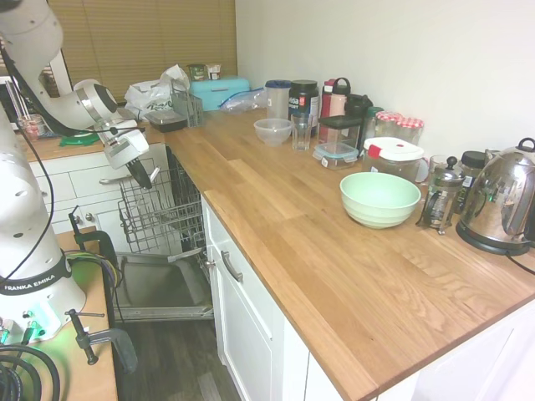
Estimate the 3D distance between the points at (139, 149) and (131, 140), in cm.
3.0
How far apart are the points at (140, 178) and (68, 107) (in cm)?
27.7
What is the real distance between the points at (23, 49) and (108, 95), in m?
0.225
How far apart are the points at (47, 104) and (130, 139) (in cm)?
21.2
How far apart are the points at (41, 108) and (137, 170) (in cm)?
29.7
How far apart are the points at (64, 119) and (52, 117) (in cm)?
2.7
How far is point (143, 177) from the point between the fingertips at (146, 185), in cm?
3.2
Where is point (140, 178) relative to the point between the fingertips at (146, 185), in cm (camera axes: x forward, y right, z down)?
-2.0, -1.4, -2.3
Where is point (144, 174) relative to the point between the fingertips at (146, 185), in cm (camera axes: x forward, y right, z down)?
-1.6, -0.2, -3.7
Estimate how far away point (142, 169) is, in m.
1.033
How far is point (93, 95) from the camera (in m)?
0.860
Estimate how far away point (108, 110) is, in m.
0.893
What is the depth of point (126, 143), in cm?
97.0
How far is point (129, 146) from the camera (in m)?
0.965
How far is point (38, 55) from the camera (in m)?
0.688
